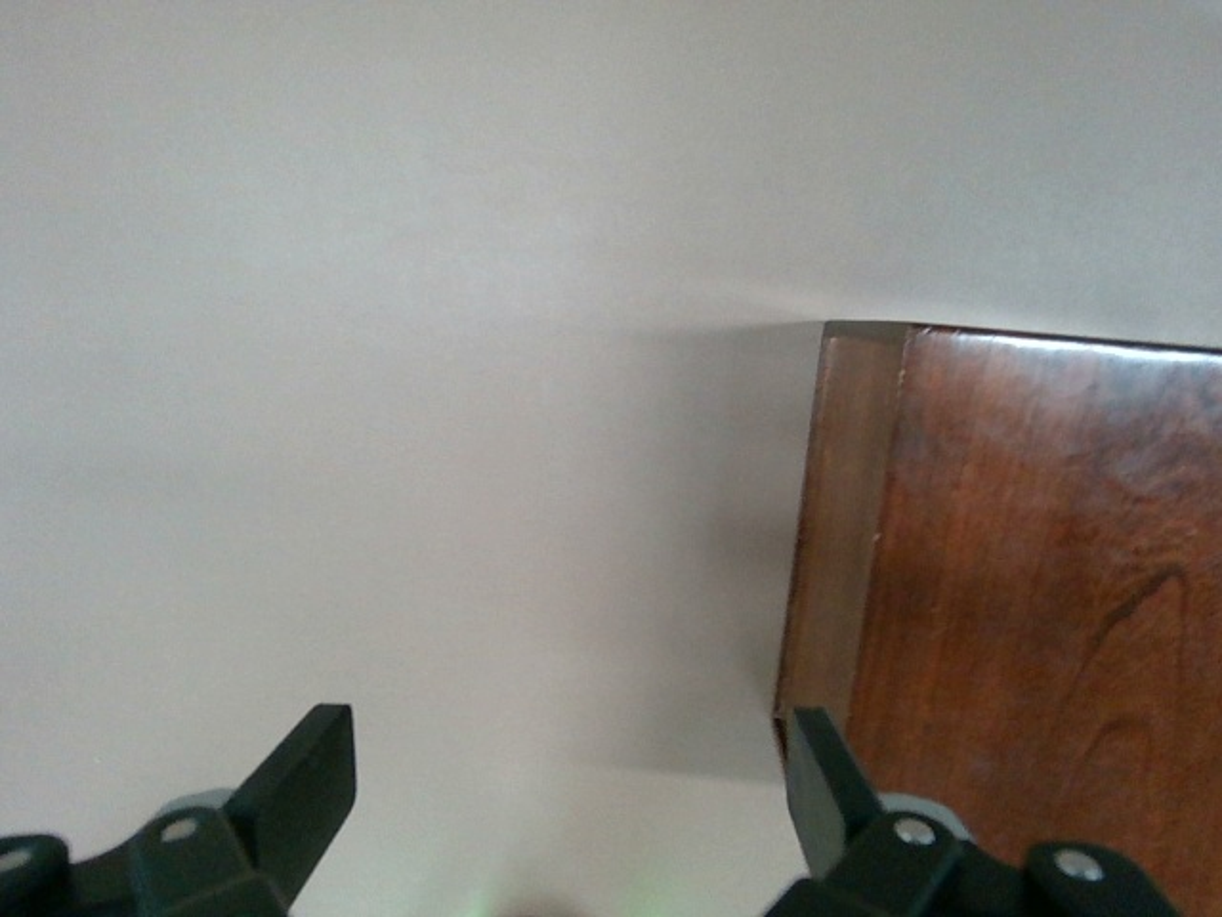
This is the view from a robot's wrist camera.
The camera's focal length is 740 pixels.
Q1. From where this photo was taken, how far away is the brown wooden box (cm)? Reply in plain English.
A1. From the viewpoint of this photo, the brown wooden box is 39.5 cm away.

